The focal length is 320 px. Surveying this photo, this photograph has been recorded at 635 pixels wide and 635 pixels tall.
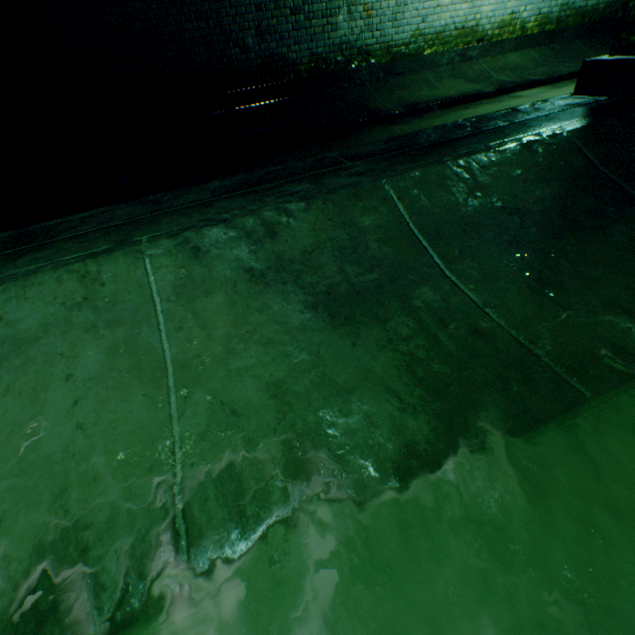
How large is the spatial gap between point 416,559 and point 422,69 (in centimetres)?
789

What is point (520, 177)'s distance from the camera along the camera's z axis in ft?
5.83

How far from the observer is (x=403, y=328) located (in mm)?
1267

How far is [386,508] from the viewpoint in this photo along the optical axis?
908mm

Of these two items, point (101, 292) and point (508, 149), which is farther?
point (508, 149)

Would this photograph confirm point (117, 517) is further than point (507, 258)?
No

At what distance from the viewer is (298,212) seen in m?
1.59

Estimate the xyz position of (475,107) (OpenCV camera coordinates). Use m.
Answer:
(2.59, -3.43, 5.20)

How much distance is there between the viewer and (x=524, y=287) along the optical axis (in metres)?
1.37

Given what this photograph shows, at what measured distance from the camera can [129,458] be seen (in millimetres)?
1009

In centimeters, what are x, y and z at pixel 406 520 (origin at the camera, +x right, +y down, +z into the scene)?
(25, 58, 91)

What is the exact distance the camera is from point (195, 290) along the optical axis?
4.60 ft

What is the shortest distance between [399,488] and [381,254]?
1006mm

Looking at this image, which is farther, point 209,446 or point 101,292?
point 101,292

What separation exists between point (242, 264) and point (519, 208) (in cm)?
146

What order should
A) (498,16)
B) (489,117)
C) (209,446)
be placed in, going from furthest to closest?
(498,16) → (489,117) → (209,446)

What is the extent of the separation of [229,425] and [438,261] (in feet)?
3.77

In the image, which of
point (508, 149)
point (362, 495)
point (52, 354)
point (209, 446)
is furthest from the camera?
point (508, 149)

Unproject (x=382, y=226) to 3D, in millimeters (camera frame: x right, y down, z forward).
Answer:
(326, -455, 1593)

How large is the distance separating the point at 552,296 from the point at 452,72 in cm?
695

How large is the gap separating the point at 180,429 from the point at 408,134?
249cm

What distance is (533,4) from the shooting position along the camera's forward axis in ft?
20.9

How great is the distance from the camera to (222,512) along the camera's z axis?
0.87 meters
